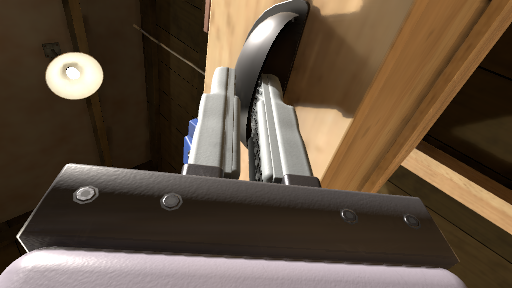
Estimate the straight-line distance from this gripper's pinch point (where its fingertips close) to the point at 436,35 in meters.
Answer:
0.140

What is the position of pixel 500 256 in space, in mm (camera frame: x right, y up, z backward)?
(731, -337, -806)

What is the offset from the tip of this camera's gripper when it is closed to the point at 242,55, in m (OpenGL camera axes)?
(0.000, 0.019, 0.006)

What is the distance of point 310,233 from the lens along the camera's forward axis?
6.2 cm

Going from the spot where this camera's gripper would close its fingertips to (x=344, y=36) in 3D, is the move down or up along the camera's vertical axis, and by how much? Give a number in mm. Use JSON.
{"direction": "up", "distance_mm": 21}

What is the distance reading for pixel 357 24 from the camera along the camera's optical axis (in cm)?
11.8

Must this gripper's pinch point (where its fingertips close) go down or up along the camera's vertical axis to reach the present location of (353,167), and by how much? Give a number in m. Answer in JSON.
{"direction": "down", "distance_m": 0.051}

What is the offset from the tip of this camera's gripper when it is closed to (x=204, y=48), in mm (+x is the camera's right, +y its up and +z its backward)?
(-257, 462, -1231)

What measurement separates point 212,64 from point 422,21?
0.433 feet

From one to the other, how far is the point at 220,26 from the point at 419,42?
12.3 centimetres

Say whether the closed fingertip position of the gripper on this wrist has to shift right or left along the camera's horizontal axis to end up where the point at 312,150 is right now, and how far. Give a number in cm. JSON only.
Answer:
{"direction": "right", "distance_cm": 4.1}

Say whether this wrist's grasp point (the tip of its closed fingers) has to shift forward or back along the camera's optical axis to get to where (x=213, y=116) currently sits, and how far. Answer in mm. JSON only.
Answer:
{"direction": "back", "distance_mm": 47}

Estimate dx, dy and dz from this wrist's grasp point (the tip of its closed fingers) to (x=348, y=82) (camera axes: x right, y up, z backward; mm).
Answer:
(52, 1, 20)

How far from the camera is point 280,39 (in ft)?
0.481

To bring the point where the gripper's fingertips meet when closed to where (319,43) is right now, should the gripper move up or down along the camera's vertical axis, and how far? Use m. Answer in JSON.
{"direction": "up", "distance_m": 0.022}

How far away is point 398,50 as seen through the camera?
121mm

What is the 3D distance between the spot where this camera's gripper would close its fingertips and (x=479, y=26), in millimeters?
246

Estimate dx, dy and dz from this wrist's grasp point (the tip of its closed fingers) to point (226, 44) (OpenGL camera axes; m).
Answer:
(-0.013, 0.038, -0.030)

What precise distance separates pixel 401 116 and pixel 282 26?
223 mm

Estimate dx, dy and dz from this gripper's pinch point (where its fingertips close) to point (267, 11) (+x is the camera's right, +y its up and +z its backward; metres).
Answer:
(0.013, 0.043, 0.005)
